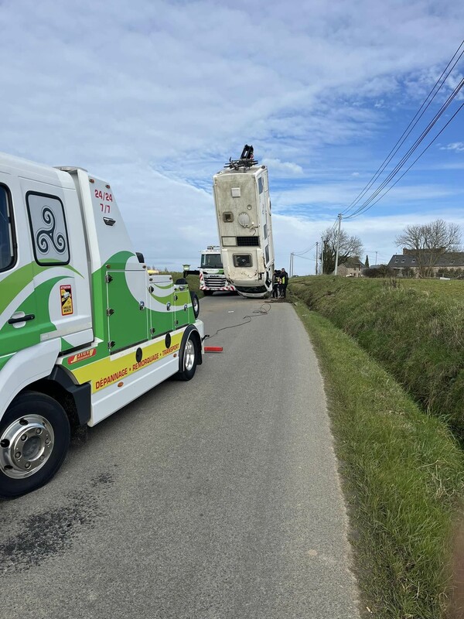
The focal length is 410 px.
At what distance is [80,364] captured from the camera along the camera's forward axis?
12.4 ft

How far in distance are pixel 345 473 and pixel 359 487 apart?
296mm

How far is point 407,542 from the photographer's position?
2.60 metres

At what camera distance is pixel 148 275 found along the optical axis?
5258 millimetres

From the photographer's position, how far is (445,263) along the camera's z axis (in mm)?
67812

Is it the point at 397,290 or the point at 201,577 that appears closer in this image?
the point at 201,577

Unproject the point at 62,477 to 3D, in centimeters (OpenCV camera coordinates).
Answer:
(-150, 148, 359)

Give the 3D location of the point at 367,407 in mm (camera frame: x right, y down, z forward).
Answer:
(1742, 1255, 5207)

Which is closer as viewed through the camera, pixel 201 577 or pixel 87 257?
pixel 201 577

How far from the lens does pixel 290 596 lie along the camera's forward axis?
2285 millimetres

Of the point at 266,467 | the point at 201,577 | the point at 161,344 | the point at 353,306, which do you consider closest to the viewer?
the point at 201,577

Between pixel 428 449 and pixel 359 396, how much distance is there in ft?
4.96

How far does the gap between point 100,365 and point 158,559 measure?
2.02 m

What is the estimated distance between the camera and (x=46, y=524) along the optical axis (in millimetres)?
2916

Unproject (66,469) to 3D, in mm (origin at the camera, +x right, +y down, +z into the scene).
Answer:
(-1516, 1467, 3727)

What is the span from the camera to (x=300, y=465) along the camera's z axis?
3.84m

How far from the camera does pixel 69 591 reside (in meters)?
2.31

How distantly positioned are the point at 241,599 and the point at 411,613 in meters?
0.90

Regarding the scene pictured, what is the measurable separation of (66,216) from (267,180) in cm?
1381

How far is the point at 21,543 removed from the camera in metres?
2.71

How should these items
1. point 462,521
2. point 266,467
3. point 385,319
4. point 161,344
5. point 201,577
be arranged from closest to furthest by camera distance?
1. point 201,577
2. point 462,521
3. point 266,467
4. point 161,344
5. point 385,319

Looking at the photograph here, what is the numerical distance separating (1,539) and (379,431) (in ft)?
11.6

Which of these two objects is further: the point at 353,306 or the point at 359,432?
the point at 353,306
